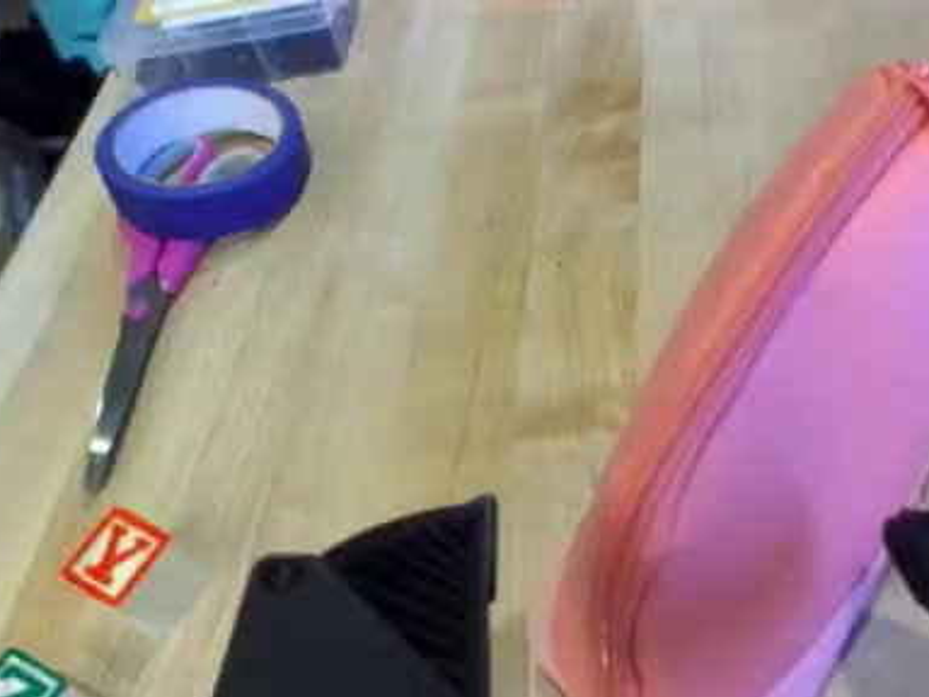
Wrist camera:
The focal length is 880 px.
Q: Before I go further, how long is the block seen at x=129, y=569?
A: Roughly 4.2 cm.
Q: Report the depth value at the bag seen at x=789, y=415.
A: Close to 21.9 cm.
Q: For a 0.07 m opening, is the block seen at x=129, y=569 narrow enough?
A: Yes.
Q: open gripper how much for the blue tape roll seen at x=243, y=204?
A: Maybe 9.3 cm.
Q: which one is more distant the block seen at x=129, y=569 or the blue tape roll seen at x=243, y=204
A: That would be the blue tape roll.
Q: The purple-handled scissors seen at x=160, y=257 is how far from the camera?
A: Maybe 40.8 cm.
